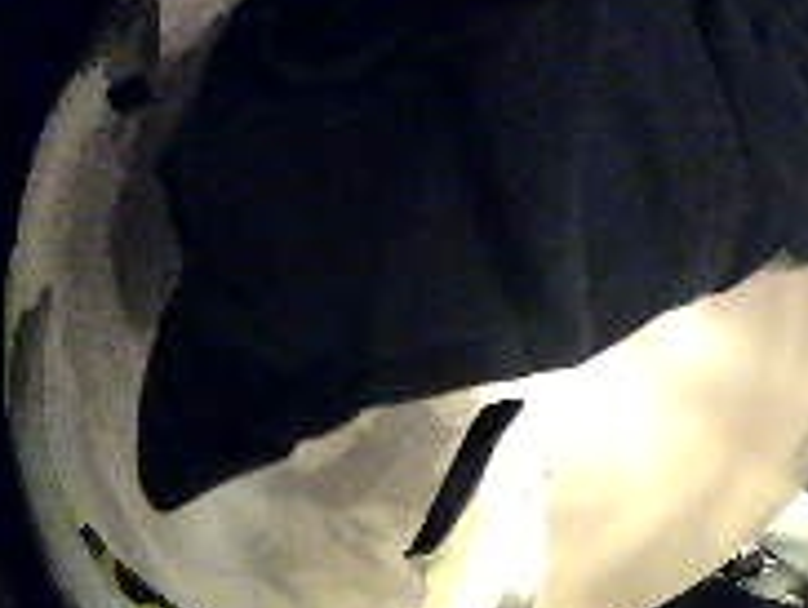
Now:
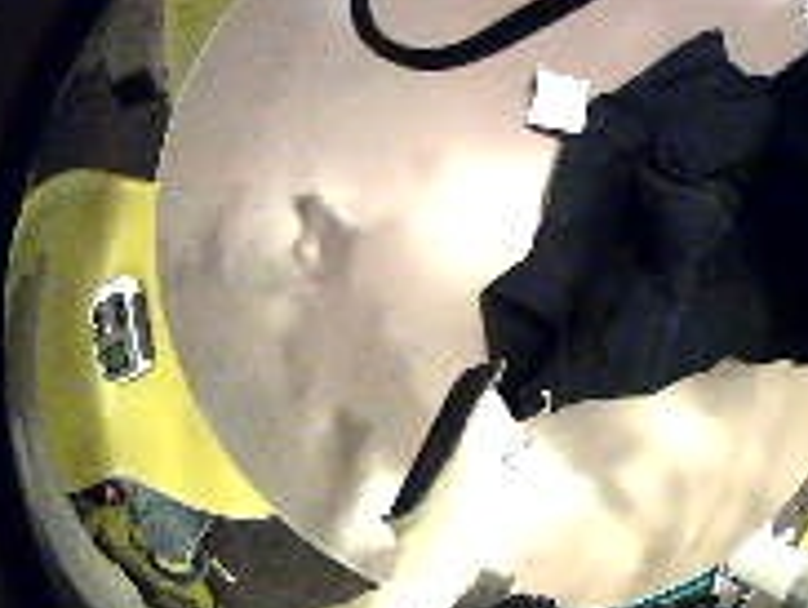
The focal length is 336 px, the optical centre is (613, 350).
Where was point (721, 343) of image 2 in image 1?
[767, 228]
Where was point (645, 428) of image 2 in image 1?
[616, 408]
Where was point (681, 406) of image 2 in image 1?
[687, 356]
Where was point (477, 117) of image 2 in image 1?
out of view
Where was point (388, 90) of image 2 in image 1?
out of view
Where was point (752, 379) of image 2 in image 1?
[807, 296]
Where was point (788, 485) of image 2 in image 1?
out of view
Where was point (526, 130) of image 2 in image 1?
out of view
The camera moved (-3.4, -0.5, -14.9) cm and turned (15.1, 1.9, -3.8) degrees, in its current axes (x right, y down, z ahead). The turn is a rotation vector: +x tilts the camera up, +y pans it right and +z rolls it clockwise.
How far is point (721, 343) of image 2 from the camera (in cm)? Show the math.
Match in image 1: (767, 228)
Lens distortion: too large to triangulate
Estimated depth ≈ 28.0 cm
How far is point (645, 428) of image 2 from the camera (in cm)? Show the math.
Match in image 1: (616, 408)
Lens distortion: small
Without the rotation = (616, 408) rotated by (-15.1, -1.9, 3.8) degrees = (597, 506)
Disparity in y = 506 − 428 = 78 px
Pixels from centre = 506 − 350 = 156 px
Depth = (focal length × move down − pixels from centre × move ahead) ÷ disparity = (336 × (-0.5) − 156 × (-14.9)) ÷ 78 = (-168 − (-2324.4)) ÷ 78 = 2156.4 ÷ 78 = 27.6 cm
